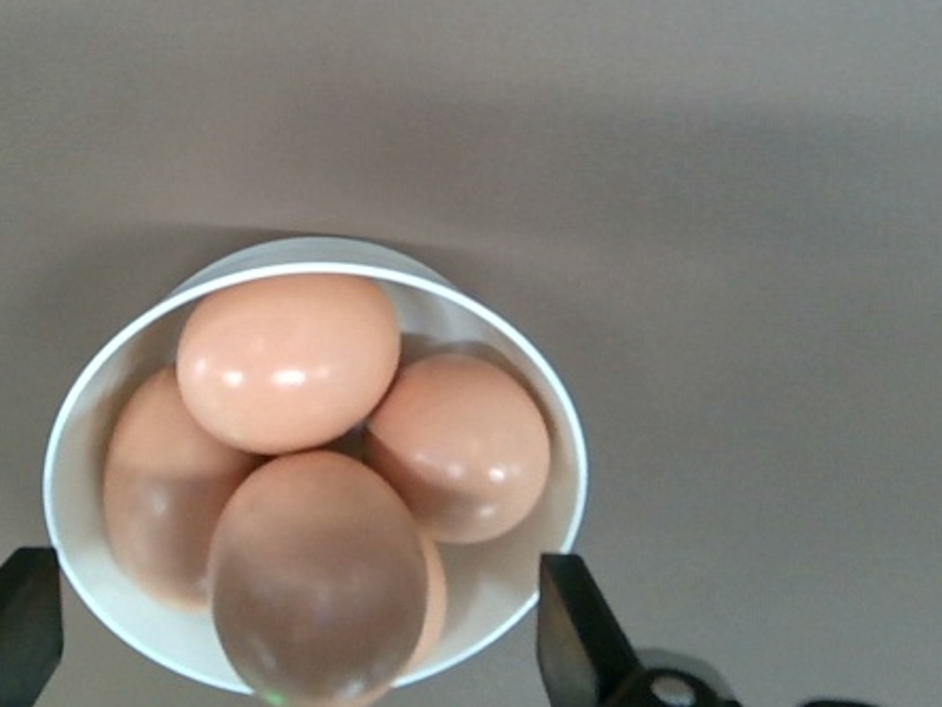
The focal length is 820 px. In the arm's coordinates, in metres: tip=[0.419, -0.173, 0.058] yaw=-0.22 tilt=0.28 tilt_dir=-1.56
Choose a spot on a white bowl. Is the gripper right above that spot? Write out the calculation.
White bowl: at (494, 576)
Going straight down, the gripper lands at: (306, 570)
Gap right in the image ≈ 0.045 m
Gap up in the image ≈ -0.026 m
Image right, in the arm's axes = (cos(yaw), sin(yaw)) = (cos(-0.22), sin(-0.22)) = (0.976, -0.218)
Image up, in the arm's axes = (-sin(yaw), cos(yaw)) = (0.218, 0.976)
Move = gap right × image right + gap up × image up = 0.045 × (0.976, -0.218) + (-0.026) × (0.218, 0.976) = (0.038, -0.035) m
New position = tip + move = (0.419, -0.173) + (0.038, -0.035) = (0.457, -0.208) m
Distance to move = √(0.038² + (-0.035)²) = 0.052 m
Lined up (within 0.02 m)? 0.052 ≥ 0.02, so no
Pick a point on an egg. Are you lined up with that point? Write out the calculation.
Egg: at (286, 358)
Going straight down, the gripper lands at: (306, 570)
Gap right in the image ≈ -0.003 m
Gap up in the image ≈ 0.039 m
Image right, in the arm's axes = (cos(yaw), sin(yaw)) = (cos(-0.22), sin(-0.22)) = (0.976, -0.218)
Image up, in the arm's axes = (-sin(yaw), cos(yaw)) = (0.218, 0.976)
Move = gap right × image right + gap up × image up = -0.003 × (0.976, -0.218) + 0.039 × (0.218, 0.976) = (0.006, 0.039) m
New position = tip + move = (0.419, -0.173) + (0.006, 0.039) = (0.425, -0.134) m
Distance to move = √(0.006² + 0.039²) = 0.039 m
Lined up (within 0.02 m)? 0.039 ≥ 0.02, so no
